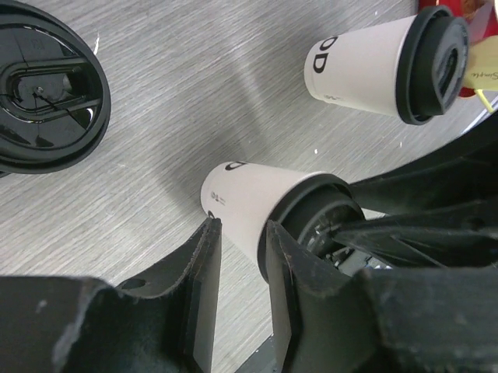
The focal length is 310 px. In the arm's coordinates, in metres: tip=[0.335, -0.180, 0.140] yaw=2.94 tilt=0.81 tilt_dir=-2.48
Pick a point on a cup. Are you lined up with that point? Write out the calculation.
Cup: pixel (400, 67)
Where the gripper would land if lowered straight down: (155, 172)
Offset right in the image ≈ 0.148 m
Offset up in the image ≈ 0.080 m
Image right, in the arm's axes = (cos(yaw), sin(yaw)) = (cos(2.94), sin(2.94)) = (-0.980, 0.200)
Image up, in the arm's axes = (-sin(yaw), cos(yaw)) = (-0.200, -0.980)
Move = offset right × image right + offset up × image up = 0.148 × (-0.980, 0.200) + 0.080 × (-0.200, -0.980) = (-0.161, -0.049) m
Goal = tip + move = (0.335, -0.180) + (-0.161, -0.049) = (0.174, -0.229) m
Distance to move = √((-0.161)² + (-0.049)²) = 0.168 m
Lined up (within 0.02 m)? 0.168 ≥ 0.02, so no
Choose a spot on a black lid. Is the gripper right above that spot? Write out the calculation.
Black lid: pixel (434, 52)
Where the gripper would land if lowered straight down: (155, 172)
Offset right in the image ≈ 0.160 m
Offset up in the image ≈ 0.090 m
Image right, in the arm's axes = (cos(yaw), sin(yaw)) = (cos(2.94), sin(2.94)) = (-0.980, 0.200)
Image up, in the arm's axes = (-sin(yaw), cos(yaw)) = (-0.200, -0.980)
Move = offset right × image right + offset up × image up = 0.160 × (-0.980, 0.200) + 0.090 × (-0.200, -0.980) = (-0.175, -0.056) m
Goal = tip + move = (0.335, -0.180) + (-0.175, -0.056) = (0.160, -0.236) m
Distance to move = √((-0.175)² + (-0.056)²) = 0.184 m
Lined up (within 0.02 m)? 0.184 ≥ 0.02, so no
